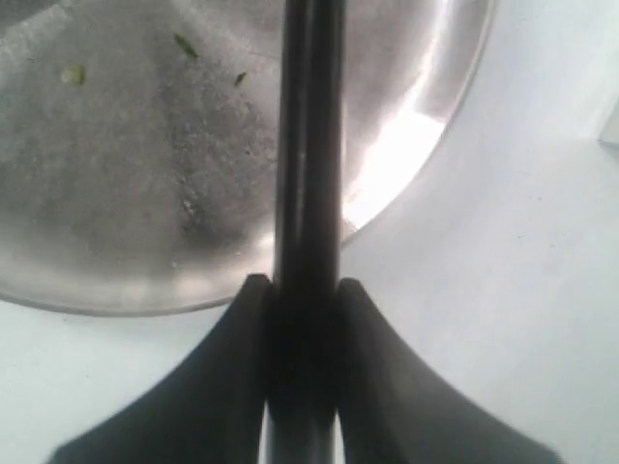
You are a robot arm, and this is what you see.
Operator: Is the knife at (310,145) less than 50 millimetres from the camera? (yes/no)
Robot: no
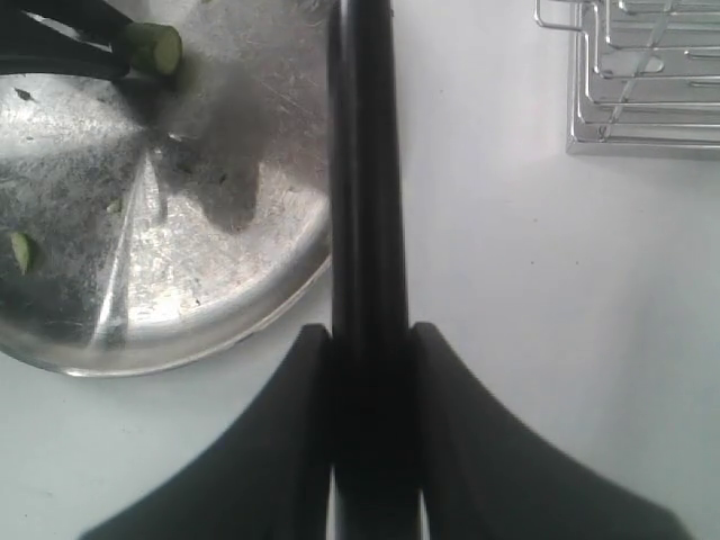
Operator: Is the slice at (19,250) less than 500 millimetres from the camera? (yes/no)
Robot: yes
